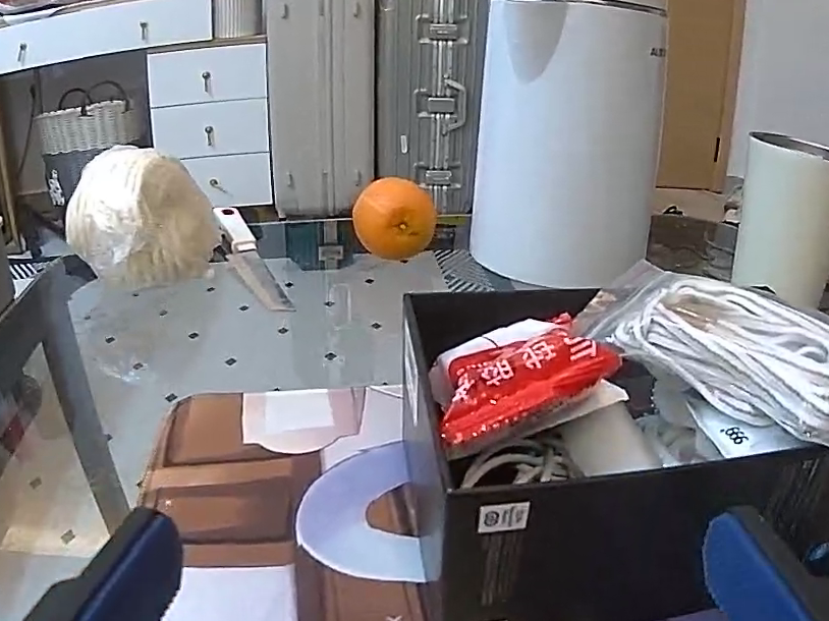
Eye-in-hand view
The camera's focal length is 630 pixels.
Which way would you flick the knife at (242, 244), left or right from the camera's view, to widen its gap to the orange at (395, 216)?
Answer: left
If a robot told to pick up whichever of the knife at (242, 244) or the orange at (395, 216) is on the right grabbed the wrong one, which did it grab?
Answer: the knife
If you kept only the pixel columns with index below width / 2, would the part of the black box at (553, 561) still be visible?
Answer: no
